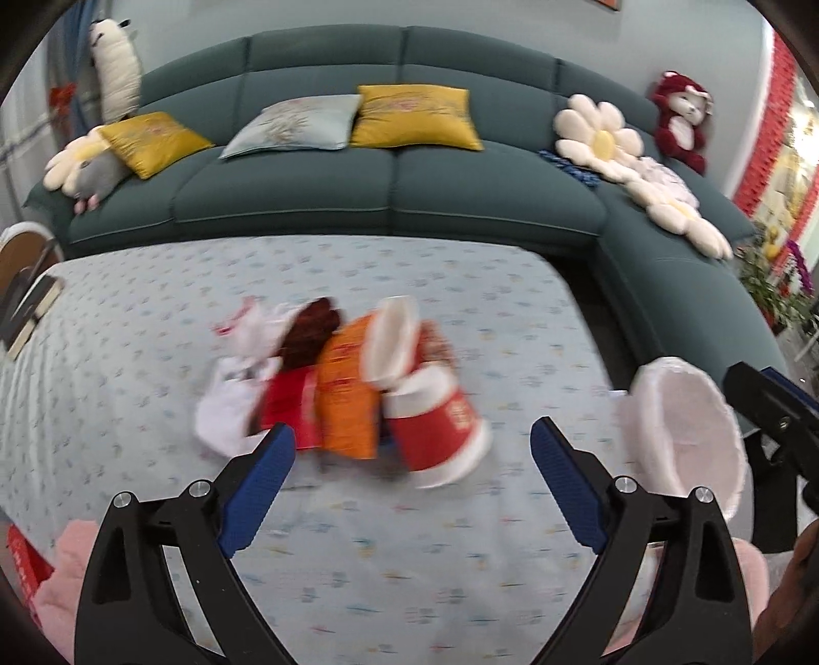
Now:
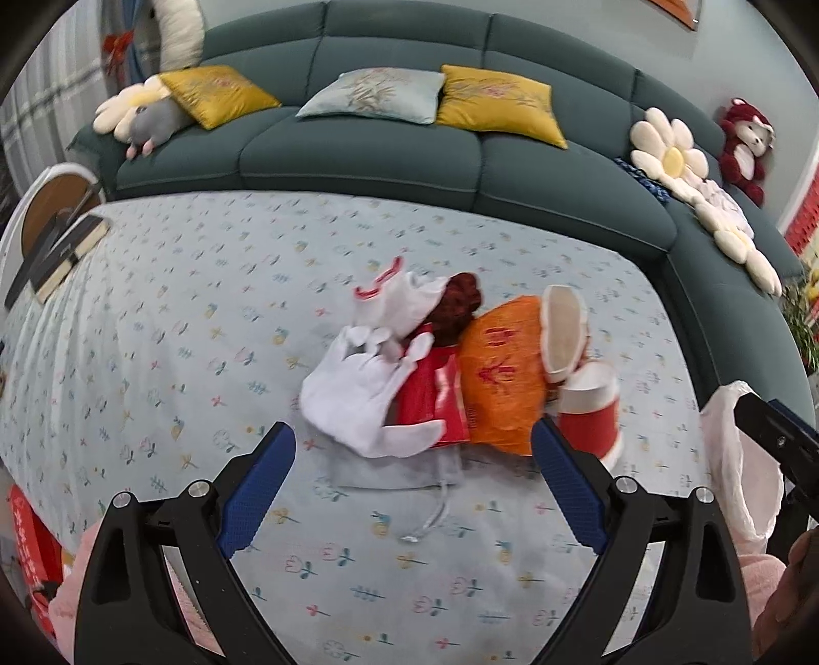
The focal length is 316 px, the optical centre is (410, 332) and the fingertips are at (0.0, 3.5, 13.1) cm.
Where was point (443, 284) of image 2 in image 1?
[294, 312]
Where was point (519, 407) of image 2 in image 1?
[353, 415]
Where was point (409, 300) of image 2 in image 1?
[264, 330]
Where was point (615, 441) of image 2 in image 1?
[466, 441]
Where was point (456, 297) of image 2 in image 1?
[305, 322]
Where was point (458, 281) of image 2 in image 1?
[311, 306]
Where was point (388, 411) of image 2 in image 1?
[246, 425]
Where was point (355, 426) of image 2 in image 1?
[226, 439]
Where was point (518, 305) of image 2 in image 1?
[364, 320]
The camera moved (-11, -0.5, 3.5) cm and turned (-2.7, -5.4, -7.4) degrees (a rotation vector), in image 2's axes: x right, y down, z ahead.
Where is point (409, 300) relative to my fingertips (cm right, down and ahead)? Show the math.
Same point in image 1: (264, 330)
Lens distortion: too large to triangulate
Depth: about 25.7 cm
Right of the camera = (x - centre x) * depth / focal length = (409 - 410) * 25.7 / 316 = -0.1 cm
Down from the camera = (y - centre y) * depth / focal length = (300 - 332) * 25.7 / 316 = -2.6 cm
Offset = (right, down, depth) - fingertips = (-0.1, -2.6, 25.7) - (0.0, 3.5, 13.1) = (-0.1, -6.1, 12.6) cm
Would closing now pinch that exact spot? no
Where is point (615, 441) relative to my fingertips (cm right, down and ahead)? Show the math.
Same point in image 1: (466, 441)
Lens distortion: too large to triangulate
Depth: about 20.7 cm
Right of the camera: about 16.7 cm
Down from the camera: about 8.8 cm
Offset = (right, down, depth) - fingertips = (16.7, 8.8, 20.7) - (0.0, 3.5, 13.1) = (16.7, 5.3, 7.6) cm
Would closing now pinch that exact spot? no
